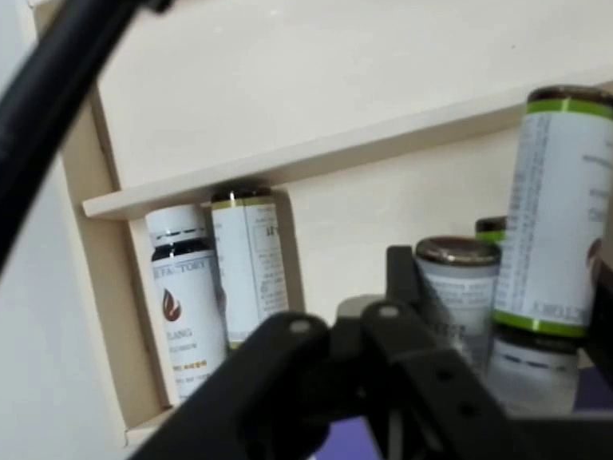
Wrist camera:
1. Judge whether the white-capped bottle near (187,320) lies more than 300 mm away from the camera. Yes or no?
No
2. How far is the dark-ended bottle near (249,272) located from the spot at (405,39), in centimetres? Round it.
11 cm
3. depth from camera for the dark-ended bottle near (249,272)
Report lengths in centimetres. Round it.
22 cm
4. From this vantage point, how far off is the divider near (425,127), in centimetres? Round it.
21 cm
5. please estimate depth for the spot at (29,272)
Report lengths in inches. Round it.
11 in
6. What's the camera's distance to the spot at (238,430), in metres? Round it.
0.09 m
